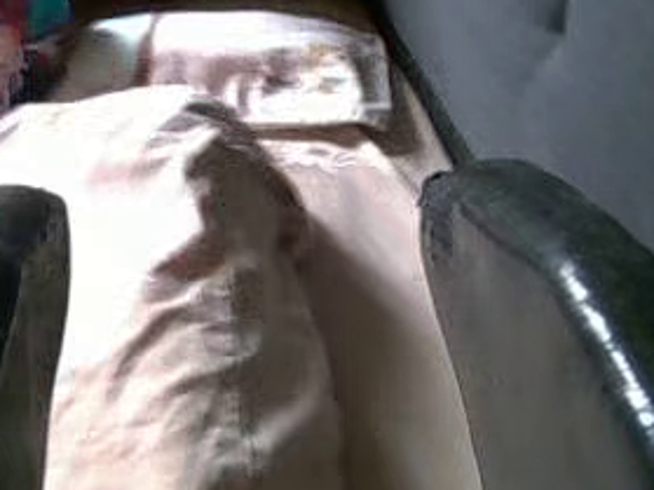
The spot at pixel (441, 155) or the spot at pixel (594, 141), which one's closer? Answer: the spot at pixel (594, 141)
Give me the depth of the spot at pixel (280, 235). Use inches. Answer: roughly 22.3 inches
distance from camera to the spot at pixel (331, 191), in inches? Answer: roughly 28.4 inches
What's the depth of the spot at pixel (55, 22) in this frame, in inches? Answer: roughly 31.1 inches
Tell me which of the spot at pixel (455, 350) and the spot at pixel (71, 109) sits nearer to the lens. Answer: the spot at pixel (455, 350)
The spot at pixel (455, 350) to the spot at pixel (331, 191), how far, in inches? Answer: roughly 24.5 inches
